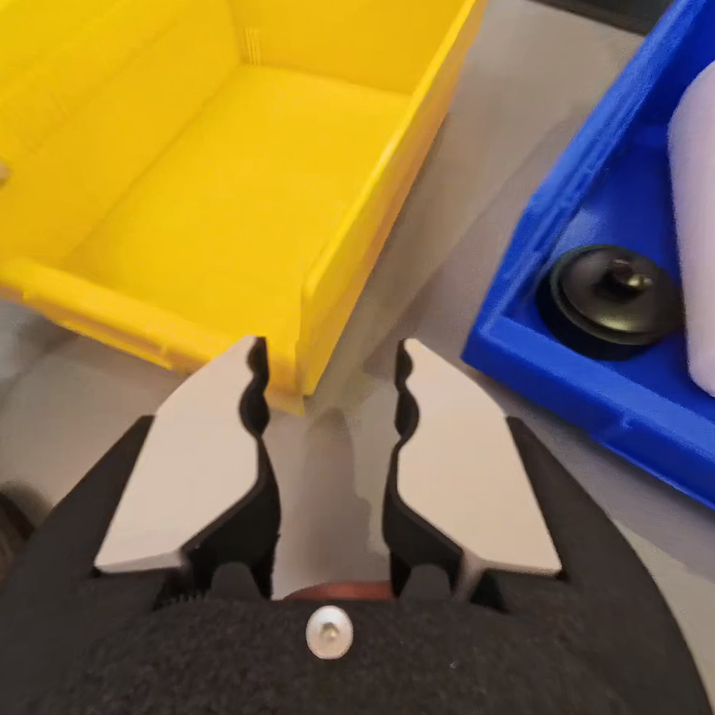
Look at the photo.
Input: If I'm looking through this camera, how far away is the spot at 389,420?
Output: 19.1 centimetres.
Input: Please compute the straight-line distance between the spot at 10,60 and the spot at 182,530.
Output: 25.8 centimetres.
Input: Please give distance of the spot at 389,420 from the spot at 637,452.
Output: 10.1 centimetres.
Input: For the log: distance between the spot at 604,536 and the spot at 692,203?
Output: 22.4 centimetres.
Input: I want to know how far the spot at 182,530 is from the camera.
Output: 6.2 centimetres.
